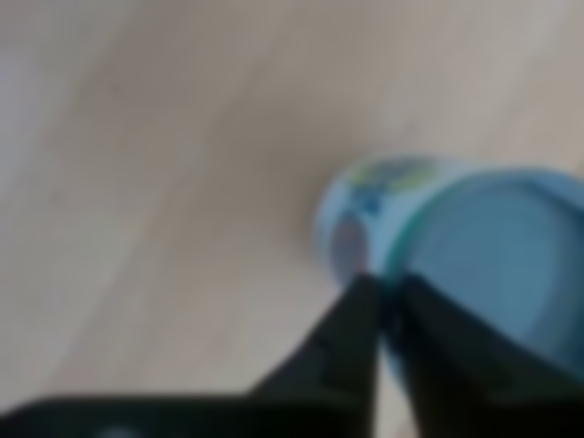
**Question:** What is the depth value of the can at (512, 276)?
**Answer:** 4.6 inches

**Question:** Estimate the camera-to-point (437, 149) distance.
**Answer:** 7.6 inches

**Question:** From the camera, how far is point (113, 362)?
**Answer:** 7.8 inches

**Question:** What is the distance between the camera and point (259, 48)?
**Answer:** 7.3 inches

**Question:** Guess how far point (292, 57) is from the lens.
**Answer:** 7.4 inches

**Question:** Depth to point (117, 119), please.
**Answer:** 7.4 inches

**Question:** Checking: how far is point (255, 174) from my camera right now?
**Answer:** 7.6 inches

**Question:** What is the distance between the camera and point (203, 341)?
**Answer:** 7.8 inches

